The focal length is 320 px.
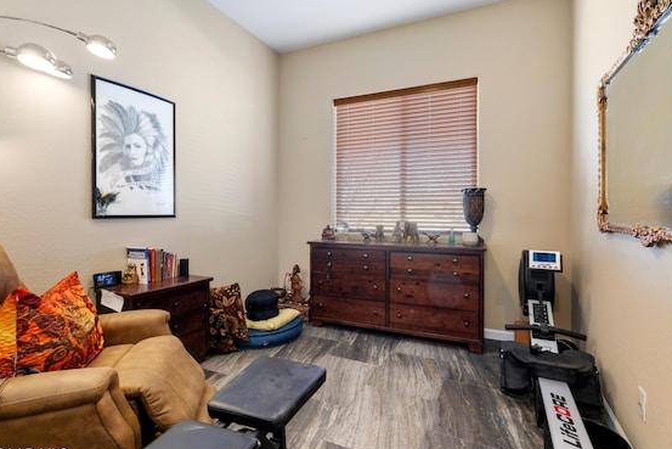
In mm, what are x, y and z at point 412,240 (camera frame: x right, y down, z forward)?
(810, 161, 3328)

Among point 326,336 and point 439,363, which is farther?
point 326,336

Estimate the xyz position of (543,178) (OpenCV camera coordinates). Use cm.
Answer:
(195, -44, 295)

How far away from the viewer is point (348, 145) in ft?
12.6

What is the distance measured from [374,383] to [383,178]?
2.18 m

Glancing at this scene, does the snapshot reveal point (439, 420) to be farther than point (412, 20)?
No

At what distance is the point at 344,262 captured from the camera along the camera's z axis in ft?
10.7

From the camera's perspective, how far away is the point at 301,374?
1.39 meters

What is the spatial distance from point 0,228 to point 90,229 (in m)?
0.45

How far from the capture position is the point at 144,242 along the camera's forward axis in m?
2.56

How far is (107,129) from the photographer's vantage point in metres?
2.29

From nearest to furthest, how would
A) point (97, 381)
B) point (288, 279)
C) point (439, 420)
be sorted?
point (97, 381), point (439, 420), point (288, 279)

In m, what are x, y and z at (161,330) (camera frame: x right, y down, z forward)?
(-1.02, 0.62, 1.86)

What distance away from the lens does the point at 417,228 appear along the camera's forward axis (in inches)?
132

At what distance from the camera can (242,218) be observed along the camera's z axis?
141 inches

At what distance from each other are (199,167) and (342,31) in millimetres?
2216

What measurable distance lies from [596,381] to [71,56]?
12.4ft

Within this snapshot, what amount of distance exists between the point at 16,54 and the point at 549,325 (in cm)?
357

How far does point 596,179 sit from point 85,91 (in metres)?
3.52

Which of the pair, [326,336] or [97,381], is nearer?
[97,381]

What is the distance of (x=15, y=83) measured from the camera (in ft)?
6.00

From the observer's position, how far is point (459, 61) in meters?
3.21

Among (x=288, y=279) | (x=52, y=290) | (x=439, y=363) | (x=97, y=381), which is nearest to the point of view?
(x=97, y=381)
